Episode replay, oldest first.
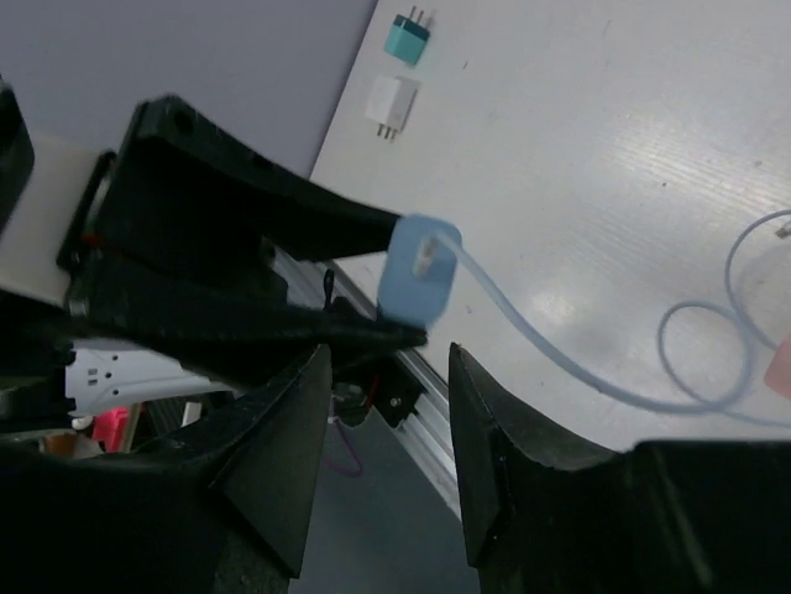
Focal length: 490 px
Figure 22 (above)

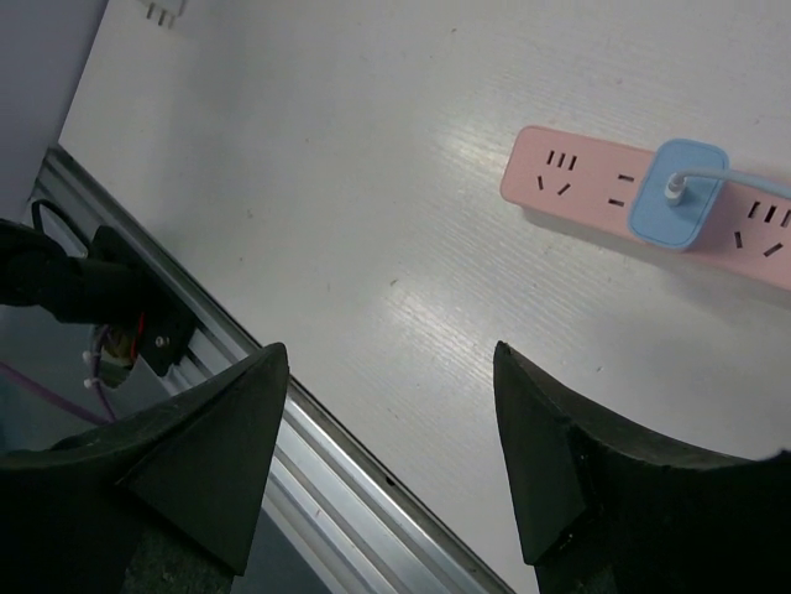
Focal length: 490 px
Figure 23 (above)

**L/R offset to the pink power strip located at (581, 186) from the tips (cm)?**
right by 9.7

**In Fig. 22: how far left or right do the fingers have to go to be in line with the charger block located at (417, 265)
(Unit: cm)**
right by 1.0

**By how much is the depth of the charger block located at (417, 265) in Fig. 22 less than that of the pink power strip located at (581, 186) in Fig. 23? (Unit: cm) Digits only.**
6.7

